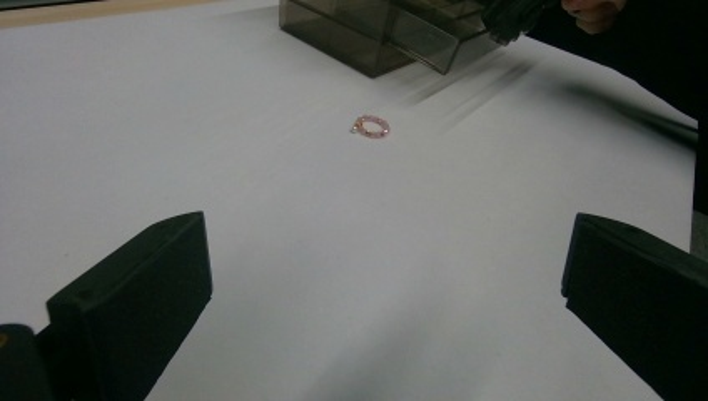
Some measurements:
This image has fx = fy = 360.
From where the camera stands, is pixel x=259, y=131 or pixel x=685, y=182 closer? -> Pixel x=259, y=131.
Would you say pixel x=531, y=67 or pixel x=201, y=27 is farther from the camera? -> Pixel x=531, y=67.
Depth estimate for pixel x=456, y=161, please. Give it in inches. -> 10.9 inches.
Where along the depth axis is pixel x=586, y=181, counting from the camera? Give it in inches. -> 11.5 inches.
